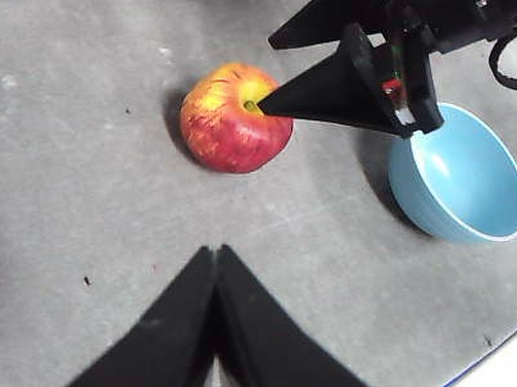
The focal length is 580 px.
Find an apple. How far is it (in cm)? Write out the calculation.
Position in the image: (237, 118)
Opposite edges: (210, 73), (258, 168)
Size in the image = √((258 − 210)² + (168 − 73)²) = 106 px
Actual size ≈ 7.2 cm
Distance = focal length × actual size ÷ size in the image = 580 × 7.2 ÷ 106 = 39.4 cm
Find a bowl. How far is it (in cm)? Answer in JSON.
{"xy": [458, 176], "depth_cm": 52.3}
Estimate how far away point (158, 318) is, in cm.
9.0
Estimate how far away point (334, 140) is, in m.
0.494
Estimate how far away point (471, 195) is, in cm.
51.0
